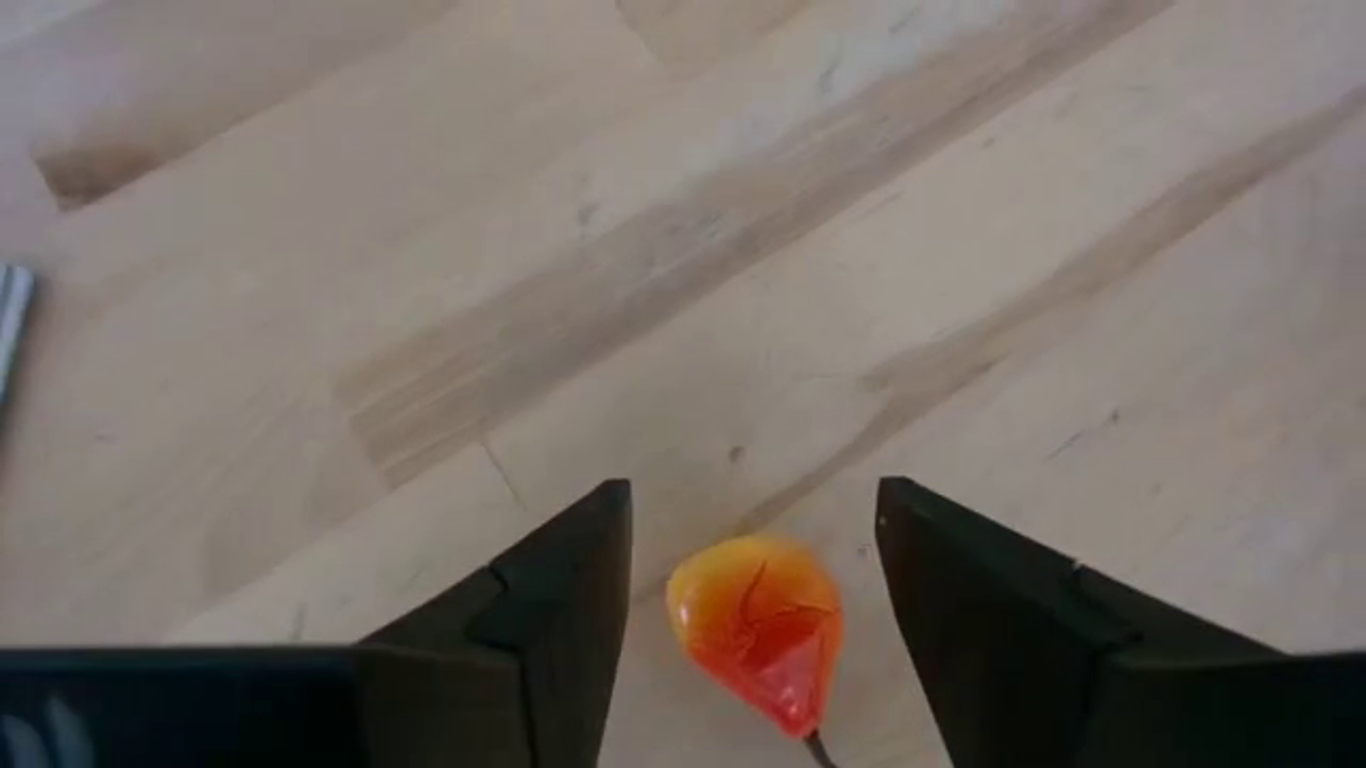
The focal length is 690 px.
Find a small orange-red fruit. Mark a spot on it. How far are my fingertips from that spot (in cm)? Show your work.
Where the fingertips would meet: pixel (752, 505), depth ≈ 10.9 cm
Small orange-red fruit: pixel (756, 624), depth ≈ 11.4 cm
Ahead = object depth - fingertip depth = 11.4 - 10.9 = 0.5 cm
Right of the fingertips ≈ 0.1 cm
Down from the fingertips ≈ 2.1 cm
Total distance = sqrt(ahead^2 + right^2 + down^2) = sqrt(0.5^2 + 0.1^2 + 2.1^2) = 2.2 cm
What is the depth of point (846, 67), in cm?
16.3
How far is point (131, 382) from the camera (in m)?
0.144
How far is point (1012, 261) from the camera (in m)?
0.154
